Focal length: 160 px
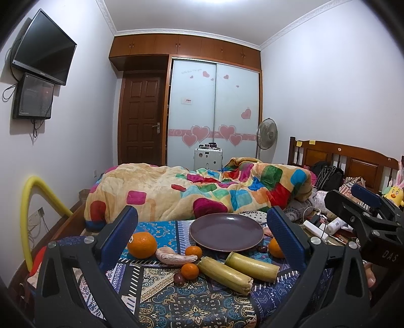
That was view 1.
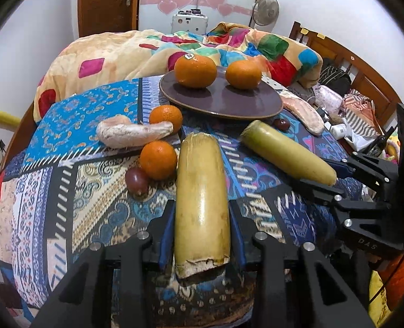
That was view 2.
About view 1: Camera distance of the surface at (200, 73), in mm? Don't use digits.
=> Two thousand one hundred seven millimetres
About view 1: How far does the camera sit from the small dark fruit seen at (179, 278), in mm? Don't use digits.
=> Two hundred sixteen millimetres
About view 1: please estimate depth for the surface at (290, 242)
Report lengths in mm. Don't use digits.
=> Seventy-four millimetres
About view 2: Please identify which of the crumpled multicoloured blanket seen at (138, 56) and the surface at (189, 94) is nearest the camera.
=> The surface at (189, 94)
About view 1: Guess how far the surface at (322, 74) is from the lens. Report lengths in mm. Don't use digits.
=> One thousand seventy-eight millimetres
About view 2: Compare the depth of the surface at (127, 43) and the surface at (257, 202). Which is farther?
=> The surface at (127, 43)
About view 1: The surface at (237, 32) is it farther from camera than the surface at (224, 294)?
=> Yep
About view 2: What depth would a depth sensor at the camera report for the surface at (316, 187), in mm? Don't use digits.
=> One hundred twenty-two millimetres
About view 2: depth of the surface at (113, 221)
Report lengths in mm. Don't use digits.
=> One hundred thirteen millimetres
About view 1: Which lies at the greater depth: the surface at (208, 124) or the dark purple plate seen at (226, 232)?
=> The surface at (208, 124)
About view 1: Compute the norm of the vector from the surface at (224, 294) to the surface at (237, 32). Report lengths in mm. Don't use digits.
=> Two thousand eight hundred seventy millimetres
